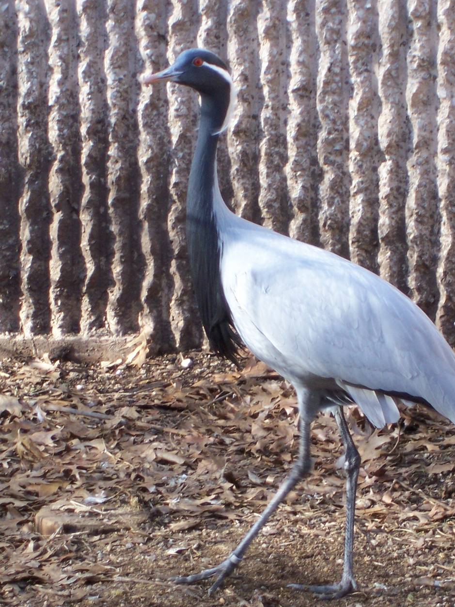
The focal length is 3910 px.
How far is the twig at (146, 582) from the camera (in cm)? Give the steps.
Endpoints: (113, 578), (171, 584)
Real size ~ 9.1 cm
Size in the image = sqrt((171 - 113)**2 + (584 - 578)**2) = 58 px
Distance = focal length * real size / size in the image = 3910 * 9.1 / 58 = 613.5 cm
